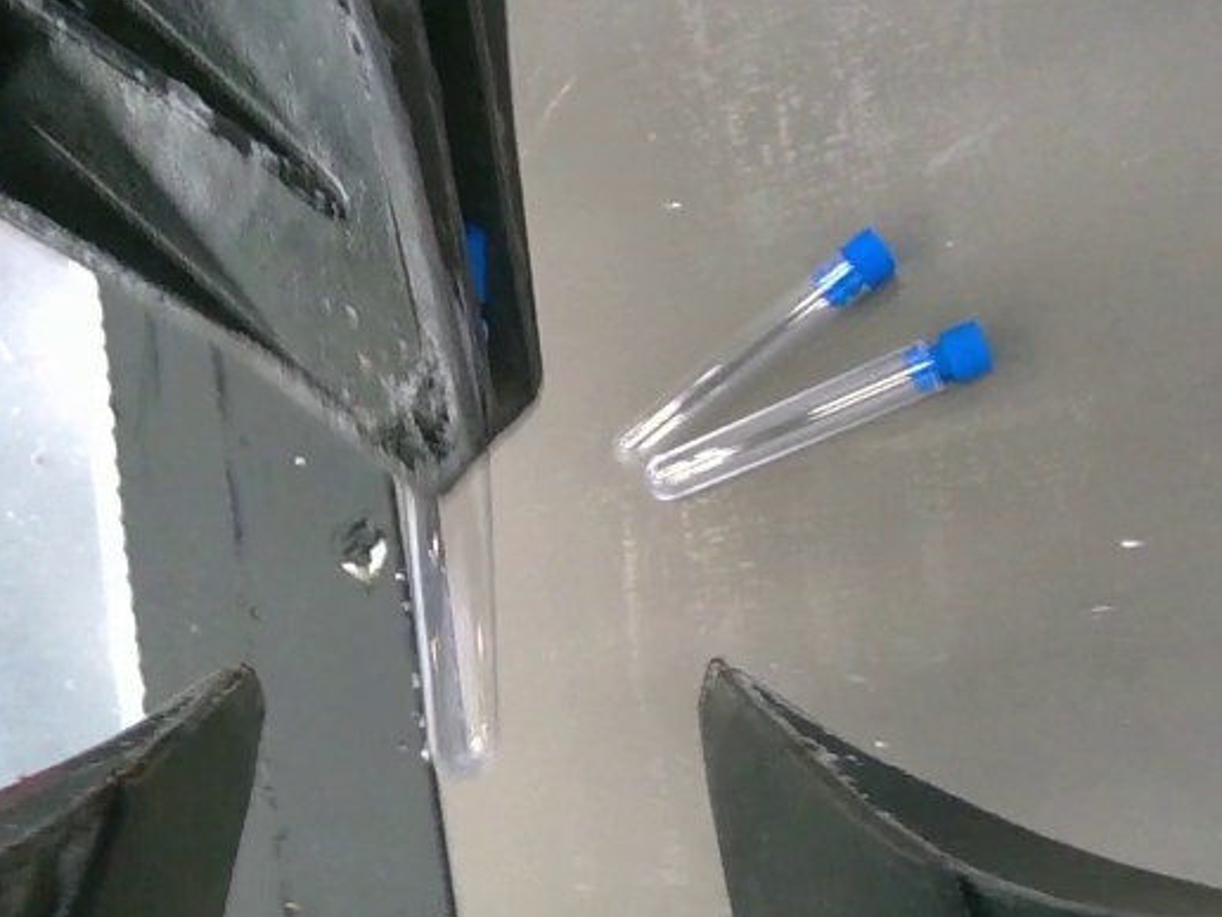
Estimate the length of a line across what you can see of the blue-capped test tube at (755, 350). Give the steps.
Physical span: about 8.5 cm
Edges: (620, 459), (886, 246)
Apparent span = sqrt((886 - 620)^2 + (459 - 246)^2) = 341 px
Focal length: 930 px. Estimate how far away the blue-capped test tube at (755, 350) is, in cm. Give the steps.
Distance = focal length * physical span / apparent span = 930 * 8.5 / 341 = 23.2 cm
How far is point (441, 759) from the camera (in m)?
0.29
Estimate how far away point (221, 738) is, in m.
0.13
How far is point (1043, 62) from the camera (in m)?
0.22
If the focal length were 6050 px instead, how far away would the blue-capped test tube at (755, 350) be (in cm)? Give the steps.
Distance = focal length * physical span / apparent span = 6050 * 8.5 / 341 = 150.8 cm
